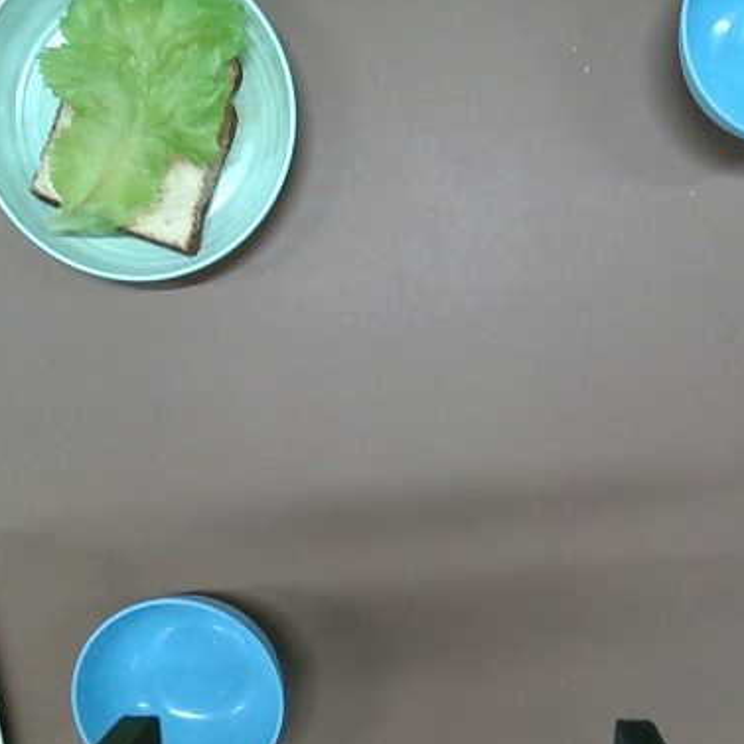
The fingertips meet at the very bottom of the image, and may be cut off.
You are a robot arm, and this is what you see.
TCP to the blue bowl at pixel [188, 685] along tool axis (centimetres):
35.3
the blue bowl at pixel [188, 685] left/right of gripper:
left
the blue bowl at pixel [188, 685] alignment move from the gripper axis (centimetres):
16.5 left, 13.5 down
